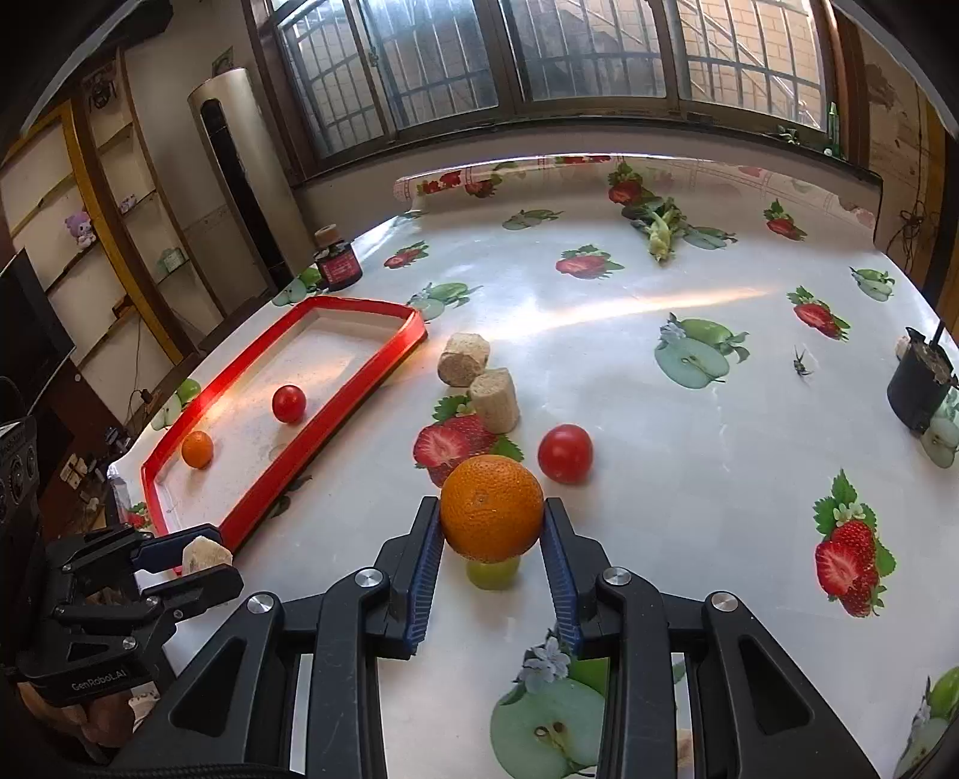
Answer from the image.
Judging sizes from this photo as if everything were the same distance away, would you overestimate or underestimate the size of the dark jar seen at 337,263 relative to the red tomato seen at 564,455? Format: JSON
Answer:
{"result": "underestimate"}
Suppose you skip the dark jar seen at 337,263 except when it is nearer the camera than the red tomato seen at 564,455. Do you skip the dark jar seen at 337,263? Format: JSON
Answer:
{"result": "yes"}
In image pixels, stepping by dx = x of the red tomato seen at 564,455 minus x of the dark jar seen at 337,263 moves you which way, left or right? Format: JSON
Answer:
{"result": "right"}
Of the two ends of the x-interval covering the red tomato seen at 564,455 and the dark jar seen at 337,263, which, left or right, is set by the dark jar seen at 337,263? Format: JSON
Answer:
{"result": "left"}
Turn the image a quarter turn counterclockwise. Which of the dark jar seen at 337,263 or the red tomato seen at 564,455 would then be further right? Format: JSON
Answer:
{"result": "the red tomato"}
